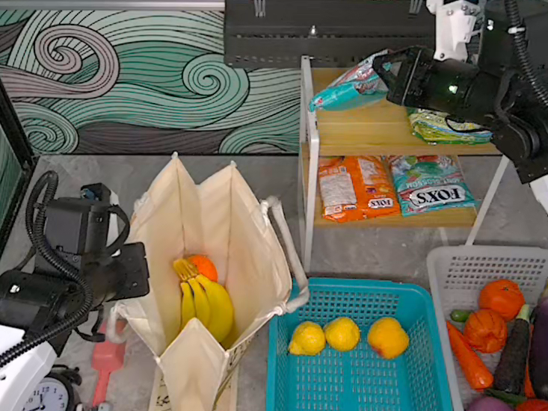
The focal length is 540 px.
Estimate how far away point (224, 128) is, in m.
1.20
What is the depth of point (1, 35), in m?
1.04
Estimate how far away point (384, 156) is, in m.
0.98
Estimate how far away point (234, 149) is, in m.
1.27
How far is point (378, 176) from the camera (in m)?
0.94
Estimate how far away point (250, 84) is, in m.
1.14
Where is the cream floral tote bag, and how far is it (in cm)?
(221, 258), 104.3 cm
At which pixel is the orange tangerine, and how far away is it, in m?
(202, 264), 0.982 m
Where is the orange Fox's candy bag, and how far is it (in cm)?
(351, 188), 93.6 cm
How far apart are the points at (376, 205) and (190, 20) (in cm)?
49.2
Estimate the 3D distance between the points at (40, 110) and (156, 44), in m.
0.33
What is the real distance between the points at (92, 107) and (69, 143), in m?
0.14
